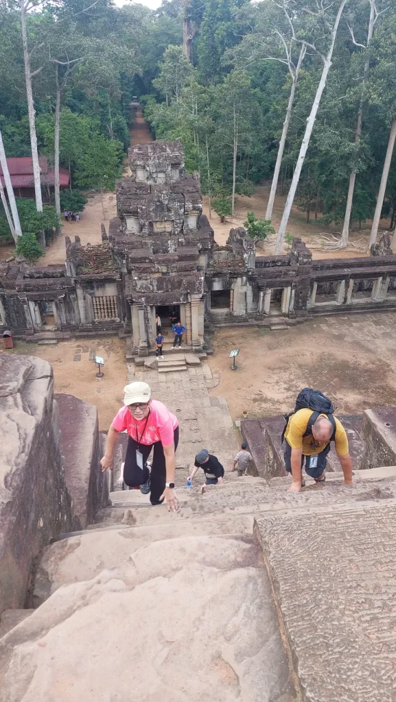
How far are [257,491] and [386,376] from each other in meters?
12.9

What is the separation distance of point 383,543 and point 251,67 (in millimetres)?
50363

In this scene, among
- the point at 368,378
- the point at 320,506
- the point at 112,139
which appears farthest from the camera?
the point at 112,139

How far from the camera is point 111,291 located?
18938 mm

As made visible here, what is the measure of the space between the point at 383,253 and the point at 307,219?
46.5ft

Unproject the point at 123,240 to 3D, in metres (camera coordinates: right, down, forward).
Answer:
(-3.09, -4.57, 18.23)

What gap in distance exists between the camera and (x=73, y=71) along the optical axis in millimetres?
30109

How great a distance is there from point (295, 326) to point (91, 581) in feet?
59.6

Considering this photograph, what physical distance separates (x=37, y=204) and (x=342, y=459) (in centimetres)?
2750

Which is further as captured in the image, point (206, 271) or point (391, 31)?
point (391, 31)

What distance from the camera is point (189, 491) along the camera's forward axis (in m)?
5.95

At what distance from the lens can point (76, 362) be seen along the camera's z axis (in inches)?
693

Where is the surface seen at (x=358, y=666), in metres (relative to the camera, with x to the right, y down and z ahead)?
(0.85, 1.68, 2.35)

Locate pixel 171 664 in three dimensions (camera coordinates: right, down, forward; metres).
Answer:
(-0.15, 1.77, 2.49)

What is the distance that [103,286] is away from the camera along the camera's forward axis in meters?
18.8

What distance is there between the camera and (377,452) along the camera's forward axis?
270 inches

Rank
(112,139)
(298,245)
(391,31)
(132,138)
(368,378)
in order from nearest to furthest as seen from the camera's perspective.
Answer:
(368,378) < (298,245) < (391,31) < (112,139) < (132,138)

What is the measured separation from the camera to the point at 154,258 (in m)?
16.3

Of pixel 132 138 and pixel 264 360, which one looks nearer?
pixel 264 360

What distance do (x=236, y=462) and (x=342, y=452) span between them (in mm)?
5187

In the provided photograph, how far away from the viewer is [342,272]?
20.2 m

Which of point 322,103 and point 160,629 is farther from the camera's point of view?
point 322,103

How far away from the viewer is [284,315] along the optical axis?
2052cm
